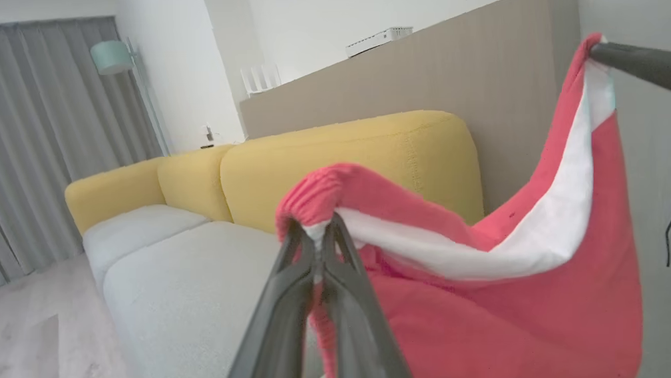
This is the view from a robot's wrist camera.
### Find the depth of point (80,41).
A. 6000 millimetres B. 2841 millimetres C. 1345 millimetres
B.

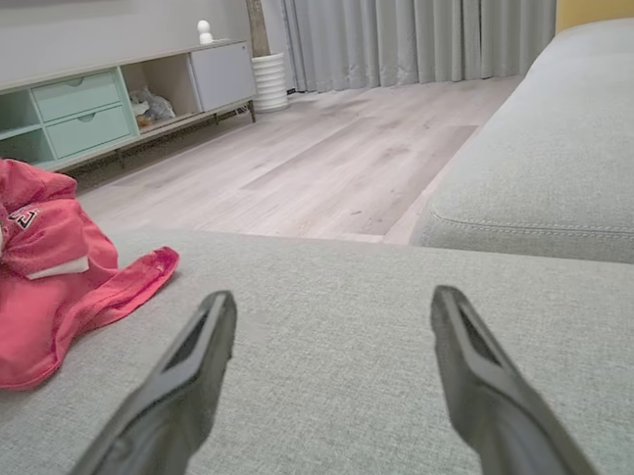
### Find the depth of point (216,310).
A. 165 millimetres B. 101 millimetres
B.

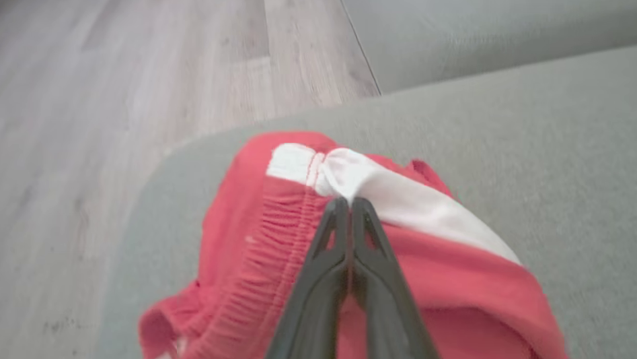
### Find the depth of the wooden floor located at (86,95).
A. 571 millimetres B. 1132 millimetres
B.

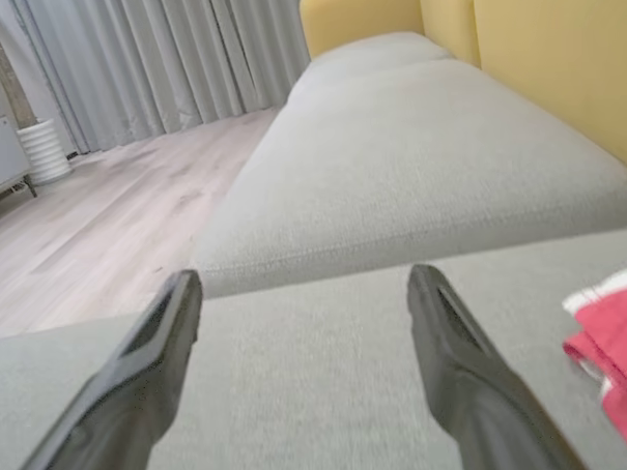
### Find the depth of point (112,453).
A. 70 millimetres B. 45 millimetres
A.

